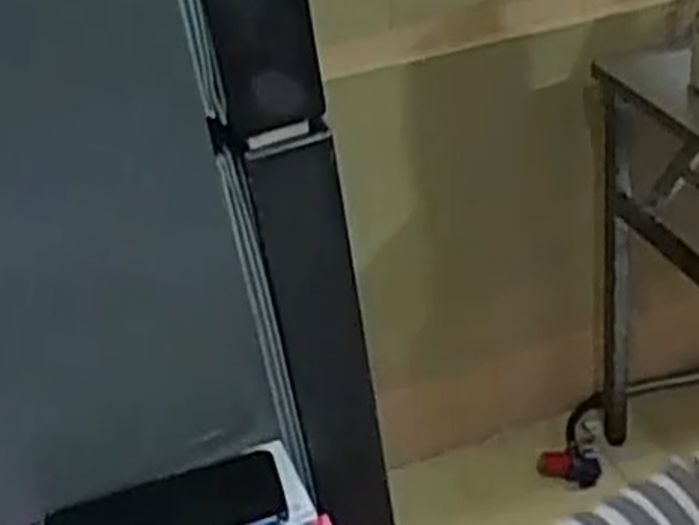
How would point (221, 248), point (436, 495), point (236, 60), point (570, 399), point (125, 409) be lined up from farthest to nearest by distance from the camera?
point (570, 399)
point (436, 495)
point (125, 409)
point (221, 248)
point (236, 60)

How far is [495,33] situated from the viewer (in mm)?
1407

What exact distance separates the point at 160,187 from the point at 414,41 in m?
0.79

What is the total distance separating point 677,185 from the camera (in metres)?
1.42

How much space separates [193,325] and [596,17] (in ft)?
3.21

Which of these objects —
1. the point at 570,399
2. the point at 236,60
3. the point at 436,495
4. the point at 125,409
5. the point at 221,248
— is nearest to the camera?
the point at 236,60

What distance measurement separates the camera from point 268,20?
0.64 meters

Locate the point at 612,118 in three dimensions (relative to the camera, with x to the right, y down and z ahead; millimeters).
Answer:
(374, -205, 1417)

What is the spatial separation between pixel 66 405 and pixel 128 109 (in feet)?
0.89

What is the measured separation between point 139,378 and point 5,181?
0.19 metres

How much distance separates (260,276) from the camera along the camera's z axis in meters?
0.72

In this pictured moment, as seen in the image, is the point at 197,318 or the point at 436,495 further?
the point at 436,495

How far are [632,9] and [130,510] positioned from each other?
113.8 centimetres

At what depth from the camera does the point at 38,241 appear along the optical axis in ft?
2.29

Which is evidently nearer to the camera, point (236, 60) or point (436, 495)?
point (236, 60)

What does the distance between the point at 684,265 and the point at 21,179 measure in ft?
3.43

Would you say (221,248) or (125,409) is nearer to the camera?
(221,248)

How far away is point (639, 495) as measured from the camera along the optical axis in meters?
0.40

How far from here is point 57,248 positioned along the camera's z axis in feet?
2.29

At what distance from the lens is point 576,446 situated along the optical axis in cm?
174.1

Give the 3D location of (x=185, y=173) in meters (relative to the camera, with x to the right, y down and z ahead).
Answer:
(-0.106, -0.058, 0.655)

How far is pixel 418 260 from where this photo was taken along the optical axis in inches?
71.64

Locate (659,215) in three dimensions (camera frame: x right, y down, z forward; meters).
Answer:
(0.448, -0.067, 1.448)
